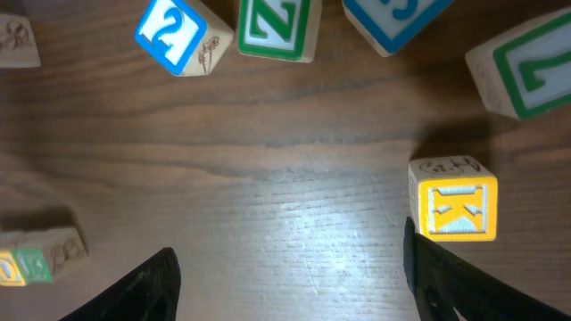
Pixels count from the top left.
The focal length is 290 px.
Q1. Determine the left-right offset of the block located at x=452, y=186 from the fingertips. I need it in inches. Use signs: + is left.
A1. -2.8

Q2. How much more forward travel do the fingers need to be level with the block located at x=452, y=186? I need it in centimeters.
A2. 3.5

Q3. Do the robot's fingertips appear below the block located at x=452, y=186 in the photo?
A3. yes

